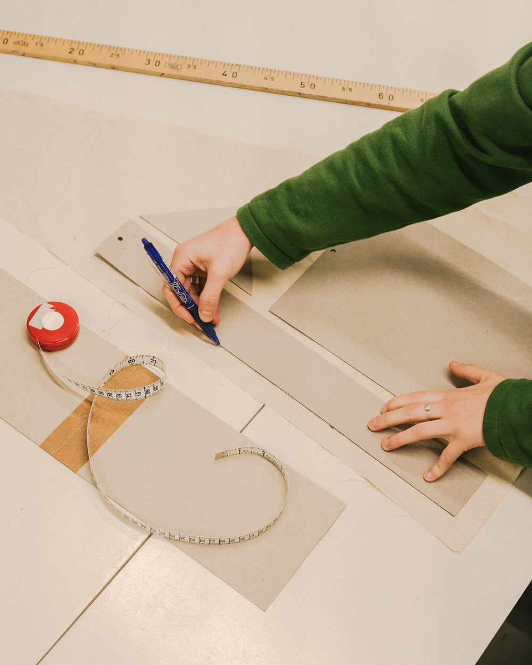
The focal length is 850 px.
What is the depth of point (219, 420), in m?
0.919
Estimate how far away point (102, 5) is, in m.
1.165
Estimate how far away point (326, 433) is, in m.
0.930
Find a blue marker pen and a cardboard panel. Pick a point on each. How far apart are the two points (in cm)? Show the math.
Blue marker pen: pixel (178, 290), depth ≈ 91.6 cm
Cardboard panel: pixel (308, 380), depth ≈ 95.2 cm
Offset in the image plane ≈ 17.3 cm
Depth offset = 95.2 − 91.6 = 3.6 cm
Distance = √(offset in the image plane² + depth offset²) = √(17.3² + 3.6²) = 17.7 cm
